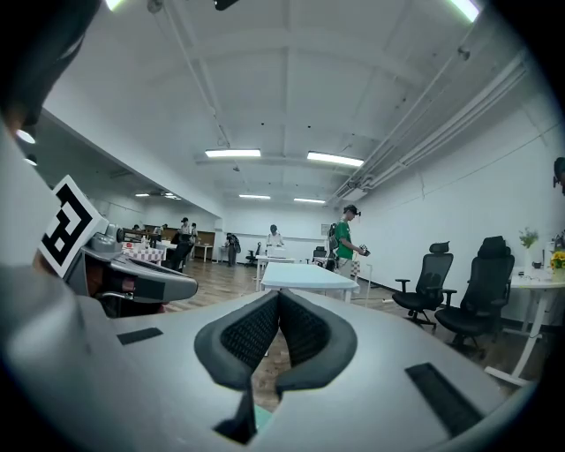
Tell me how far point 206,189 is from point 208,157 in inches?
50.95

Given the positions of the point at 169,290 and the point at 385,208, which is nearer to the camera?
the point at 169,290

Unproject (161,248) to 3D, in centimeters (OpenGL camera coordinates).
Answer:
(-292.7, -59.4, -262.7)

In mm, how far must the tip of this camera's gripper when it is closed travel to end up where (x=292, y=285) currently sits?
1011

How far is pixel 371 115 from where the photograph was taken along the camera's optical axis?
1.962 meters

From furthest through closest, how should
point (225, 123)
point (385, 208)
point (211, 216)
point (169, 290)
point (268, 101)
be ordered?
point (211, 216) → point (385, 208) → point (225, 123) → point (268, 101) → point (169, 290)

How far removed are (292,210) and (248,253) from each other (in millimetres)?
2835

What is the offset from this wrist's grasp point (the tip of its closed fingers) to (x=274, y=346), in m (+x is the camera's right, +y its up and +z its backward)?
(-0.047, -1.181, -0.959)

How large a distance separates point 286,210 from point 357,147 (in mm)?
3828

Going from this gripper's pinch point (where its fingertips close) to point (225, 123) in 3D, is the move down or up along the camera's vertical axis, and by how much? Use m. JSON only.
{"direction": "up", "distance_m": 2.401}

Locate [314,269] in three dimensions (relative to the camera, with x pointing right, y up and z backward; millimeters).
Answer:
(460, -607, -1706)

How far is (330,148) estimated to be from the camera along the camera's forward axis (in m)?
3.168

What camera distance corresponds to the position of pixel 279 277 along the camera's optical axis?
1162mm

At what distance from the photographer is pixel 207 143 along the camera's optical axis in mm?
3045

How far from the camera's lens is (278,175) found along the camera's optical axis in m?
4.504

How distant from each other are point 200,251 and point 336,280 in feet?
20.089

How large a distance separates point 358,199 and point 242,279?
4816 mm

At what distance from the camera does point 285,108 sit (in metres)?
2.176

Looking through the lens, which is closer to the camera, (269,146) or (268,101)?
(268,101)

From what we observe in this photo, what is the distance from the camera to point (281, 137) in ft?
9.742

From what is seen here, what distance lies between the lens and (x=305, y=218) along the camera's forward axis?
6.025 m

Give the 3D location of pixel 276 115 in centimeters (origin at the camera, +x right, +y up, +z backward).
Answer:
(-7.7, 231.6, -235.3)

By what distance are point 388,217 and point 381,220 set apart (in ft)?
0.926

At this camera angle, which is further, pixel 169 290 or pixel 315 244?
pixel 315 244

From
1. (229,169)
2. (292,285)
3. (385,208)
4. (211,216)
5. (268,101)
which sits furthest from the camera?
(211,216)

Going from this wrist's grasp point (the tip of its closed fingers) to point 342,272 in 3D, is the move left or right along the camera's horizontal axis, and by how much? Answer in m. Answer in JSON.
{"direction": "right", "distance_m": 0.957}

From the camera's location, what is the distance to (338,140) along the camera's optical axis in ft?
9.347
